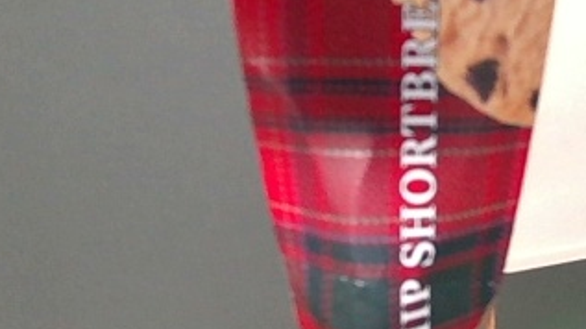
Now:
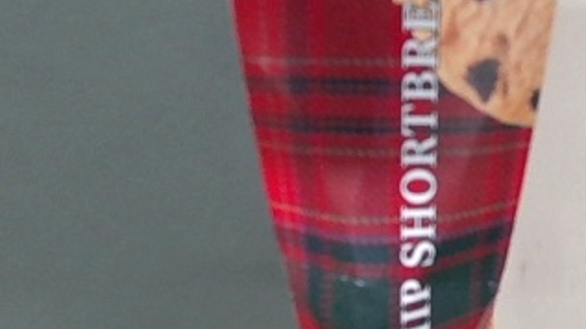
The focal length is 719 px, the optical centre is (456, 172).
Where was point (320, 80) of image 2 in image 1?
moved
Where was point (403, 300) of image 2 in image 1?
moved
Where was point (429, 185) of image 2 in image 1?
moved
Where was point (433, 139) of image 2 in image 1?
moved
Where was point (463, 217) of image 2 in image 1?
moved
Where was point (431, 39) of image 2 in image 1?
moved
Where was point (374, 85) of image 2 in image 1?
moved
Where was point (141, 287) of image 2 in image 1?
hidden
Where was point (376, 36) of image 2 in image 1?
moved
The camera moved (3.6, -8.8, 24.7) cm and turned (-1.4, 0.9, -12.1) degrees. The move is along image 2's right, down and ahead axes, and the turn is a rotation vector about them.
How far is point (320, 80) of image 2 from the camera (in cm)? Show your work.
Same point in image 1: it moved, so can't triangulate
Depth by eye ≈ 8.5 cm
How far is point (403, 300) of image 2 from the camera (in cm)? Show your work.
Same point in image 1: it moved, so can't triangulate
Depth by eye ≈ 9.4 cm
